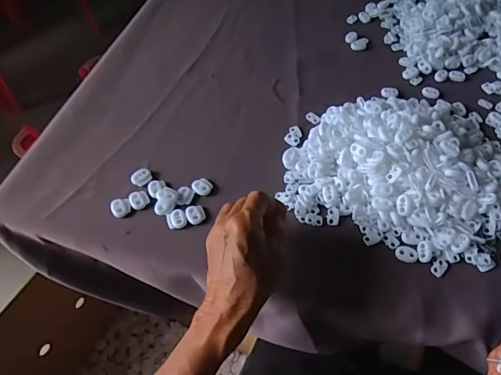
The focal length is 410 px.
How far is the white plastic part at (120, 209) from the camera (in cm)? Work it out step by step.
Edge pixels: (110, 208), (131, 208)
Actual size: about 2.3 cm
Size in the image = 131 - 110 = 21 px
Distance from the camera = focal length * actual size / size in the image = 410 * 2.3 / 21 = 44.9 cm
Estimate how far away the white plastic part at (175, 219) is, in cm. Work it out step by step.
Edge pixels: (166, 219), (186, 219)
Actual size: about 2.1 cm
Size in the image = 186 - 166 = 20 px
Distance from the camera = focal length * actual size / size in the image = 410 * 2.1 / 20 = 43.0 cm
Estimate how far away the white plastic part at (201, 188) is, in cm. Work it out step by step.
Edge pixels: (190, 186), (213, 186)
Actual size: about 2.5 cm
Size in the image = 213 - 190 = 23 px
Distance from the camera = focal length * actual size / size in the image = 410 * 2.5 / 23 = 44.6 cm
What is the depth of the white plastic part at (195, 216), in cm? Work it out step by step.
Edge pixels: (185, 214), (206, 214)
Actual size: about 2.2 cm
Size in the image = 206 - 185 = 21 px
Distance from the camera = focal length * actual size / size in the image = 410 * 2.2 / 21 = 43.0 cm
